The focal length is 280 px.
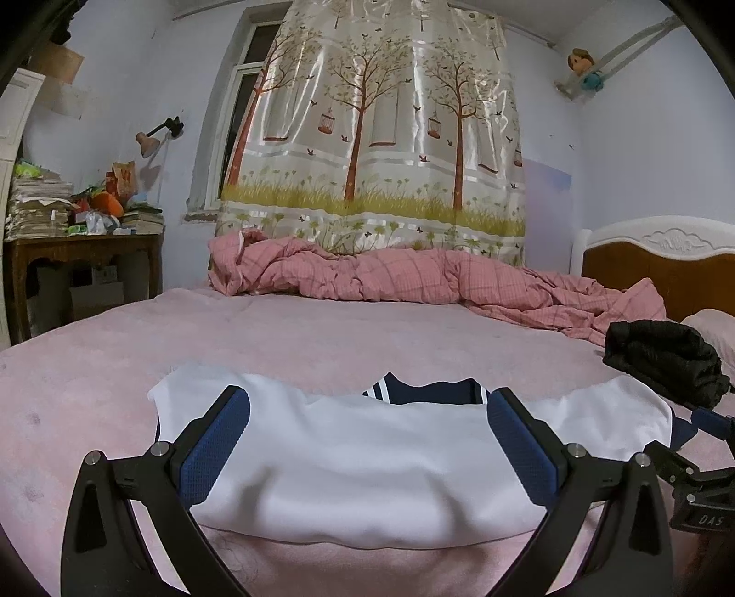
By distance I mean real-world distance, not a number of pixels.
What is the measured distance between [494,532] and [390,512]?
6.7 cm

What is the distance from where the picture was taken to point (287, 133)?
107.2 centimetres

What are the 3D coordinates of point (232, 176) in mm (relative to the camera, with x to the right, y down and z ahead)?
(-591, -577, 1057)

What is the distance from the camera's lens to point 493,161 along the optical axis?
3.876 feet

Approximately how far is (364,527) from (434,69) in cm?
162.3

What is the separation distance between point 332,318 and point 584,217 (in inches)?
63.69

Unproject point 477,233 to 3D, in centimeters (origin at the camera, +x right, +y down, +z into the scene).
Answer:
(53.0, -34.4, 123.5)

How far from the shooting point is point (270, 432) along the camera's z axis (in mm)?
199

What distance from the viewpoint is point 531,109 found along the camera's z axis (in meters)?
1.17

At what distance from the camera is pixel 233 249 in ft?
2.72

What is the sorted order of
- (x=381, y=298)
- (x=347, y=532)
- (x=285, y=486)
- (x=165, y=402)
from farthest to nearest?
(x=381, y=298)
(x=165, y=402)
(x=285, y=486)
(x=347, y=532)

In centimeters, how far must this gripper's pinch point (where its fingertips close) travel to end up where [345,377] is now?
27.3

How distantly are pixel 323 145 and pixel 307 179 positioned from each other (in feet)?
0.64

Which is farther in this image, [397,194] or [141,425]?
[397,194]

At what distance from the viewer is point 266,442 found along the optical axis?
0.606 ft

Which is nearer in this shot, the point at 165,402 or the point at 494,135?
the point at 165,402

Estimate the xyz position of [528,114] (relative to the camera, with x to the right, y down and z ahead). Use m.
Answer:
(0.963, -1.141, 1.174)

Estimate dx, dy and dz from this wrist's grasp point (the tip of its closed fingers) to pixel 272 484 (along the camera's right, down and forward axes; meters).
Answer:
(-0.056, 0.072, 0.008)

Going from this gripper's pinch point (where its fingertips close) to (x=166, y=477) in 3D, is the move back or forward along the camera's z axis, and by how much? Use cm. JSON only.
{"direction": "back", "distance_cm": 8.1}

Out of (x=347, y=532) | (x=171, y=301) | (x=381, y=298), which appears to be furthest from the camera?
(x=381, y=298)

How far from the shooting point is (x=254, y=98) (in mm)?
1004

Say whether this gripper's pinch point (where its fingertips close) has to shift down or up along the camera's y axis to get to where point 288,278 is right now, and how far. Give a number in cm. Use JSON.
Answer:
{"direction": "up", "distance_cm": 12.9}

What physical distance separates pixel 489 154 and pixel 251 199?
116.3cm

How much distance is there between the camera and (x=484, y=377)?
428mm

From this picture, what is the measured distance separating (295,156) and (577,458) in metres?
1.32

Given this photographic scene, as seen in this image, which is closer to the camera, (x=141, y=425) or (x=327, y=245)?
(x=141, y=425)

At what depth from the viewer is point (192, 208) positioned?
1231 millimetres
